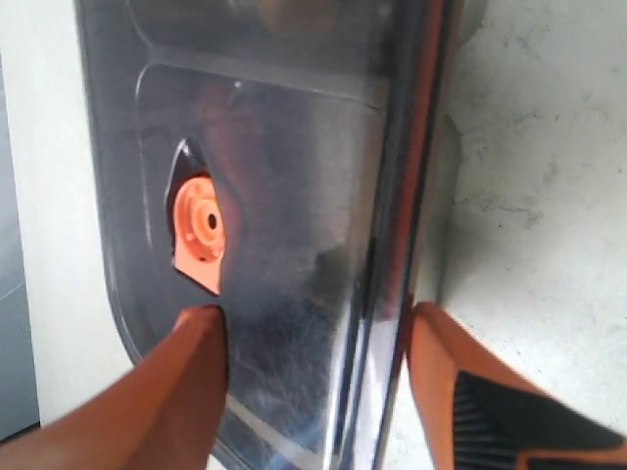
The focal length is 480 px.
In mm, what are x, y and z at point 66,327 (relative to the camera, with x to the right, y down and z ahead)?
(-264, 123, 522)

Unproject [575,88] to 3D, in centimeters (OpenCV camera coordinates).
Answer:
(7.8, -3.7, 14.5)

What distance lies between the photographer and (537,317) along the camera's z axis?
0.561 ft

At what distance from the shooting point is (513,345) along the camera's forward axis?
0.589 feet

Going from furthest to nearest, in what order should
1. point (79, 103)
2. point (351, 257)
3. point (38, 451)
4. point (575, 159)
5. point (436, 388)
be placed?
point (79, 103) → point (575, 159) → point (351, 257) → point (436, 388) → point (38, 451)

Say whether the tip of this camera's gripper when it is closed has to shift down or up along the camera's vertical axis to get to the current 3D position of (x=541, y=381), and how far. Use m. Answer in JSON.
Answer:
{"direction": "down", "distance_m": 0.029}

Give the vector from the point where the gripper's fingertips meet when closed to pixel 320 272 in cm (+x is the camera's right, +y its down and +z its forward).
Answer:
(0.1, -1.6, 0.5)

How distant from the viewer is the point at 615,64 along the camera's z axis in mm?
137

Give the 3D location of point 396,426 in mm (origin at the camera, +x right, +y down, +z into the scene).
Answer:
(40, 101, 231)

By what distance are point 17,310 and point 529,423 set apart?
2.350 feet

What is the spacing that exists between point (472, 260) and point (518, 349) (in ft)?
0.117

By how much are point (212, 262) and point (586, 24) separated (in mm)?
131

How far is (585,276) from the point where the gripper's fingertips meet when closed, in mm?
95

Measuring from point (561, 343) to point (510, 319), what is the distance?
18 millimetres

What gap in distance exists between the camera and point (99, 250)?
41.3 centimetres

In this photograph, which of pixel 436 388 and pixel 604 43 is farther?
pixel 604 43

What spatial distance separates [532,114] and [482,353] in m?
0.094

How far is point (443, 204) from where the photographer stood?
184 mm

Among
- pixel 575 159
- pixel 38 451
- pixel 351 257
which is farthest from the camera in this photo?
pixel 575 159

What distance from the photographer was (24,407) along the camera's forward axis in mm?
780

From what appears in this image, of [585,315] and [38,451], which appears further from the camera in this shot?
[585,315]

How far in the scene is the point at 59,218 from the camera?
458 millimetres

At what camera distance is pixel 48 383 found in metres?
0.628

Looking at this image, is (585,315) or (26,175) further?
(26,175)

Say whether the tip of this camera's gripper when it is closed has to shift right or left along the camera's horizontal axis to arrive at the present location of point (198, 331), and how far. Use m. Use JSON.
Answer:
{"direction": "left", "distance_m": 0.025}

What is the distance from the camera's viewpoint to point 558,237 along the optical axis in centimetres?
15.9
